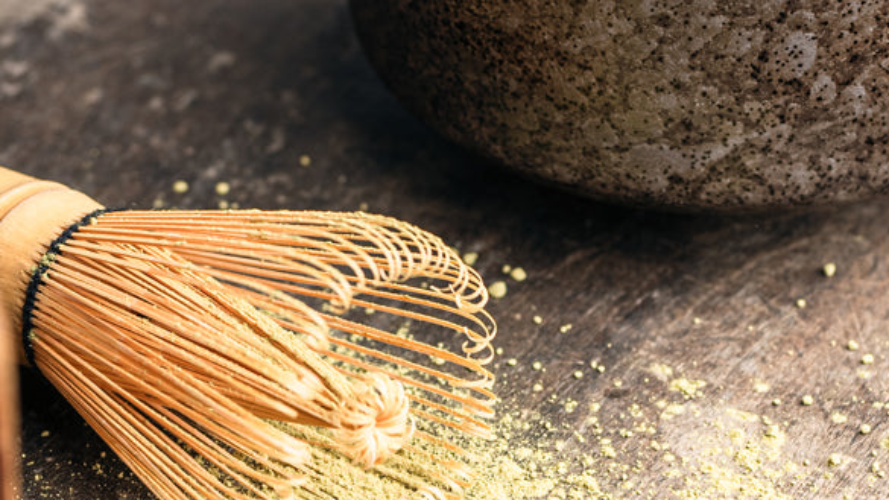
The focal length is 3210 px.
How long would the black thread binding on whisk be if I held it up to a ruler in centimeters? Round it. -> ~2 centimeters
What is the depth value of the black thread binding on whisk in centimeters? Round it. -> ~45 centimeters
